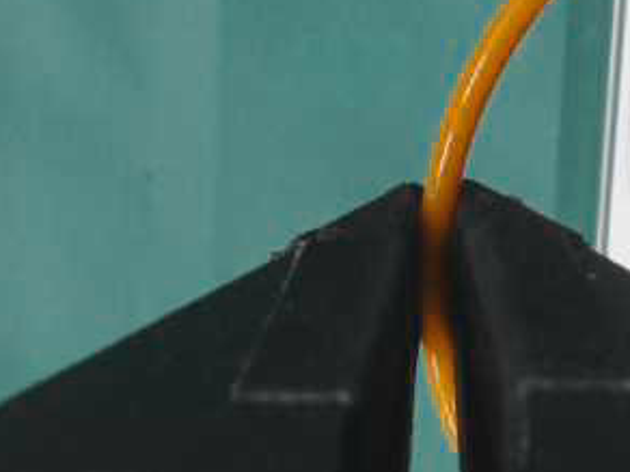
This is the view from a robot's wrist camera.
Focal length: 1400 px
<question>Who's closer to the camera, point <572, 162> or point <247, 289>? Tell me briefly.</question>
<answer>Point <247, 289>, I think.</answer>
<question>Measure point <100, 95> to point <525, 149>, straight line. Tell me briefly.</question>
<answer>About 10.0 centimetres, straight-line.</answer>
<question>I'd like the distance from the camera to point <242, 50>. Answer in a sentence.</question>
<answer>The depth is 32.3 centimetres.</answer>
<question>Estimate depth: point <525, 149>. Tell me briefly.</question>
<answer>Roughly 32.9 centimetres from the viewpoint.</answer>
